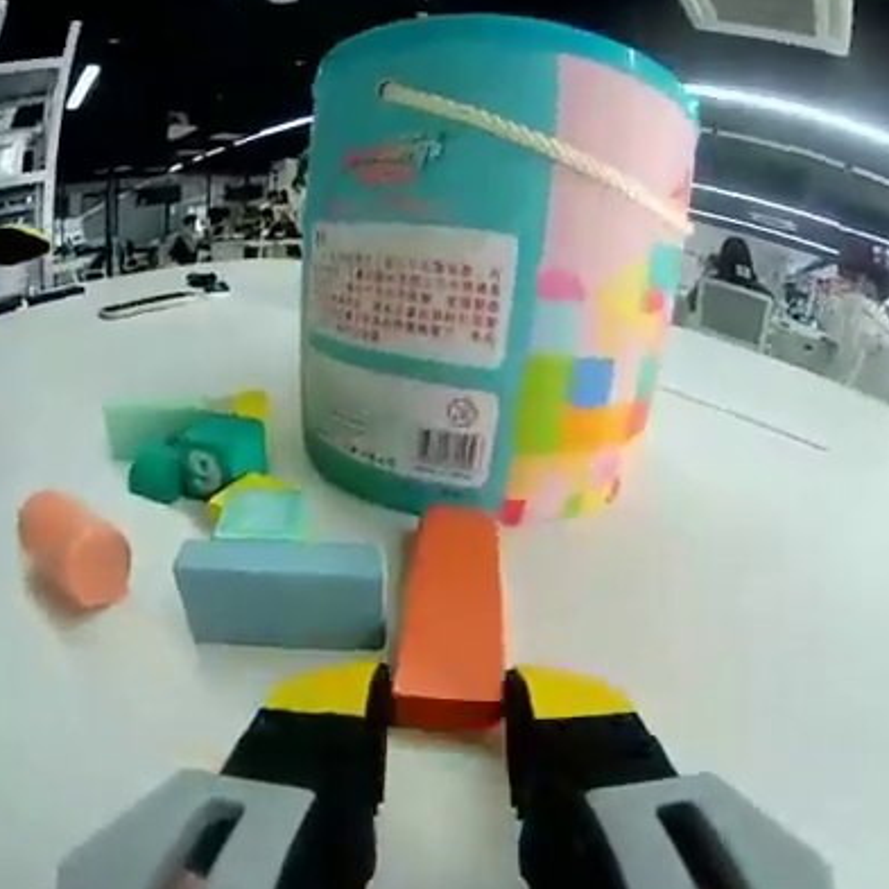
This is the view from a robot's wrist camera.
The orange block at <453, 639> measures 0.028 metres across.
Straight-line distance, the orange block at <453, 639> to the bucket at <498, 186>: 0.141 metres.
